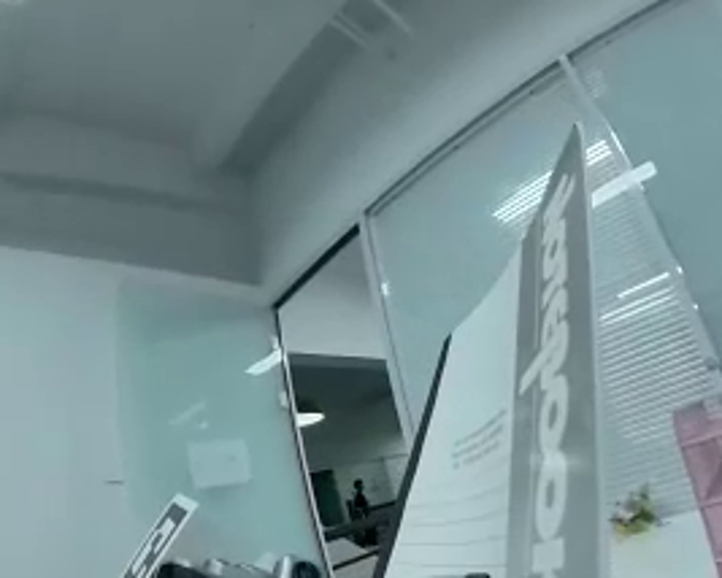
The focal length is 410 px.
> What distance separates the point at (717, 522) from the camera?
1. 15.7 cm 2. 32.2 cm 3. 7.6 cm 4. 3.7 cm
2. 32.2 cm
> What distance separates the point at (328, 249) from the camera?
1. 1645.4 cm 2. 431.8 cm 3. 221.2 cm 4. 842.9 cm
3. 221.2 cm
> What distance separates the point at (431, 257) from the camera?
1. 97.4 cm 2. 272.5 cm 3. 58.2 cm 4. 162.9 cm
4. 162.9 cm
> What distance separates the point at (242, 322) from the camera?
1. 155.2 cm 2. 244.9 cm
2. 244.9 cm
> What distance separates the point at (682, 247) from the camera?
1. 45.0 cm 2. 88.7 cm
2. 88.7 cm
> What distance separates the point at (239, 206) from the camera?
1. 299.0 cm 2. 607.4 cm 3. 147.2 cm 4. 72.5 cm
1. 299.0 cm
